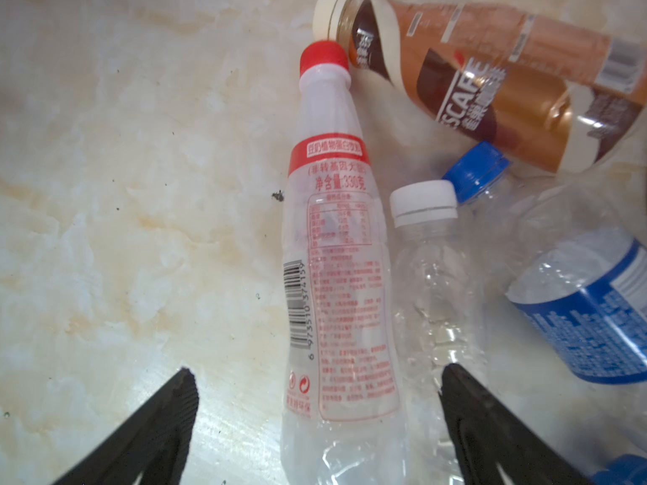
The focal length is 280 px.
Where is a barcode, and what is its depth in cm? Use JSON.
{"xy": [623, 68], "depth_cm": 11.6}
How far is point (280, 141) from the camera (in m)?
0.186
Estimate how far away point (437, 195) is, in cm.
13.8
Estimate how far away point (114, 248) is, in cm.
18.2
